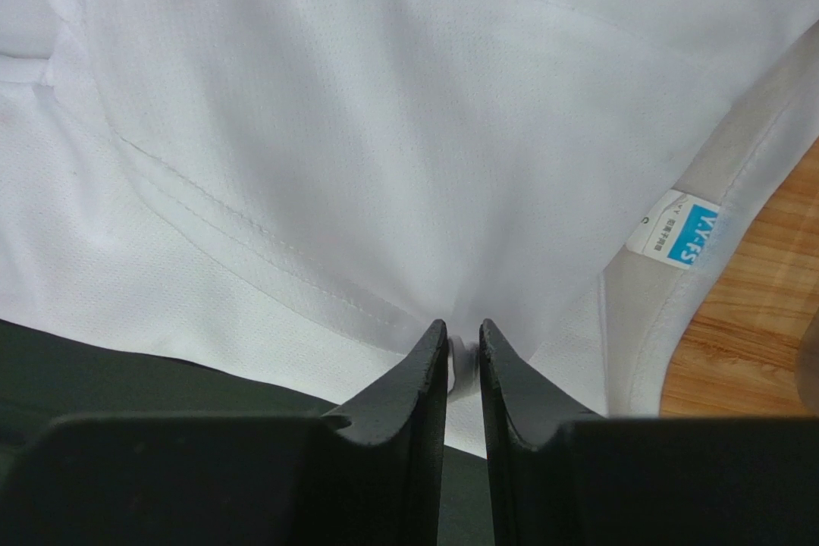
Camera view: the neck label at (686, 233) left or right of the gripper? right
how far ahead along the gripper direction is the neck label at (686, 233) around 3.9 cm
